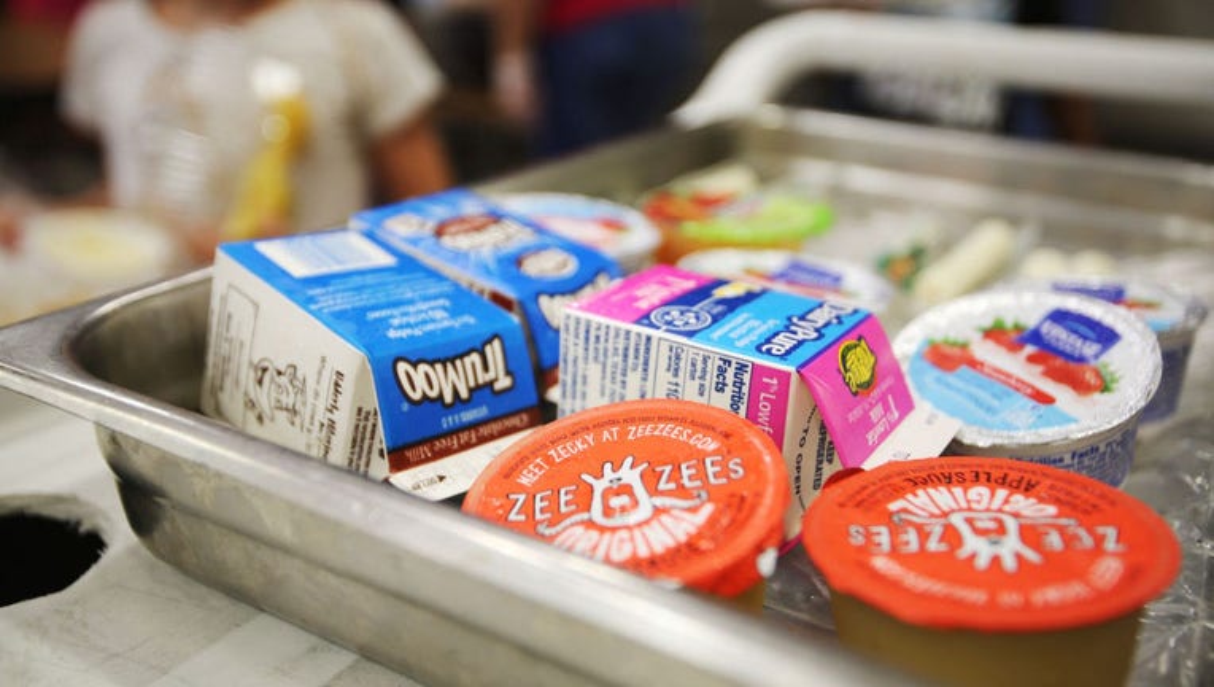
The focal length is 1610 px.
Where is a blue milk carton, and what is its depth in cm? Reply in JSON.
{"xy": [363, 360], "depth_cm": 39.4}
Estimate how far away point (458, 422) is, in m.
0.41
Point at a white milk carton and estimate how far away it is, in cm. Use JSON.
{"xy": [752, 371], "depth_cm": 39.3}
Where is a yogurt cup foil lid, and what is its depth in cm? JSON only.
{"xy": [1030, 368], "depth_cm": 44.1}
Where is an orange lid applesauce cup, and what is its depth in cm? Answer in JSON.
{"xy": [649, 492], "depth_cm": 36.3}
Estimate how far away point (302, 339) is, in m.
0.41
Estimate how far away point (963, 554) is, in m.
0.34
